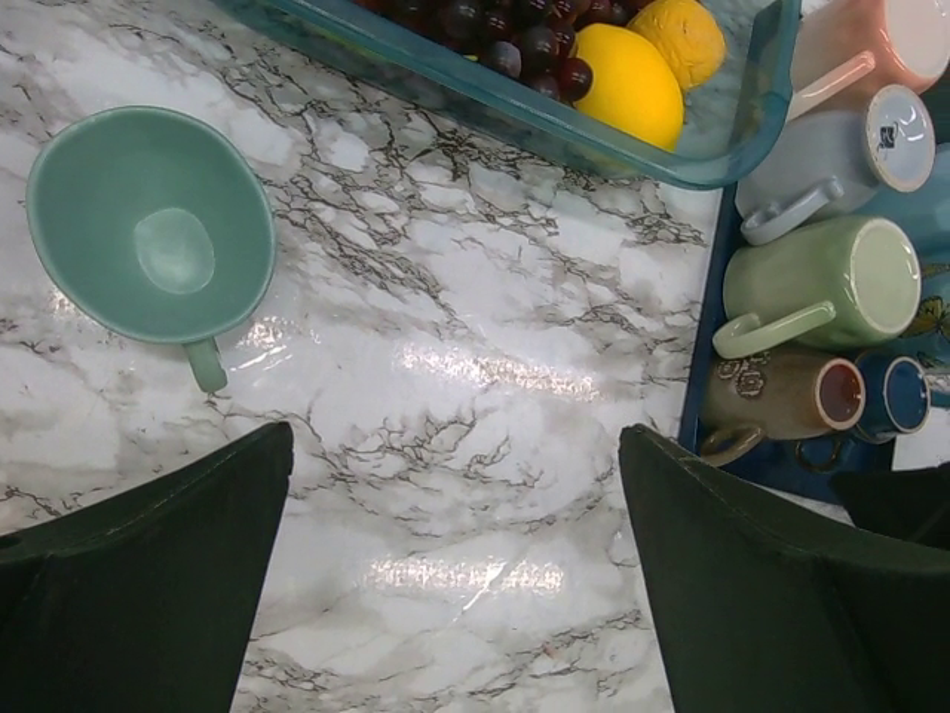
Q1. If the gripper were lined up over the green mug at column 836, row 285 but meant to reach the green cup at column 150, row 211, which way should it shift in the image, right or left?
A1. left

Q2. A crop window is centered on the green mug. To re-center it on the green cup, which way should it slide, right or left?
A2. left

